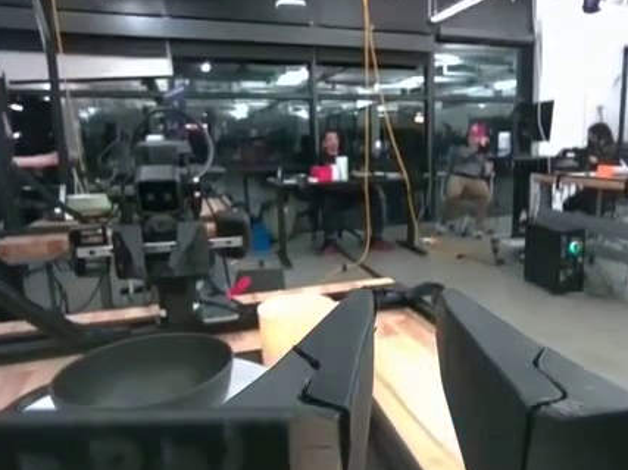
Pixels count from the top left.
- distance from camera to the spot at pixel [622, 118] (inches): 167.9
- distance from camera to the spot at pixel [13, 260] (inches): 61.2
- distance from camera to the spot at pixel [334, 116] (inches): 186.3
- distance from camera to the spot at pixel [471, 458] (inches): 3.2
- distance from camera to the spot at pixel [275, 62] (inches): 180.6
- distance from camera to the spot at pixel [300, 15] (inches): 178.3
